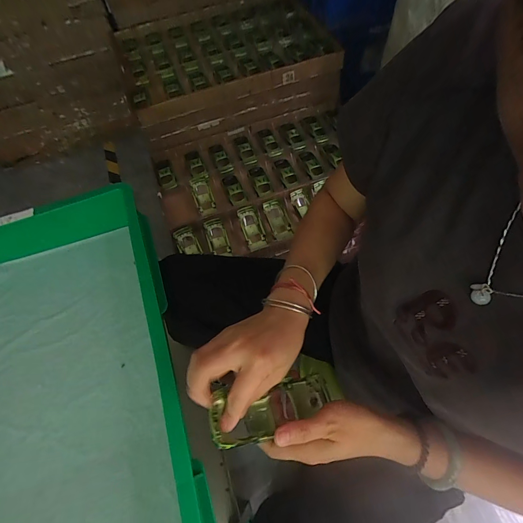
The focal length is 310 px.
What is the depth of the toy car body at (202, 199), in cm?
88.5
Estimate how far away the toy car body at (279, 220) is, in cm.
83.4
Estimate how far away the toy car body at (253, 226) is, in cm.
81.9
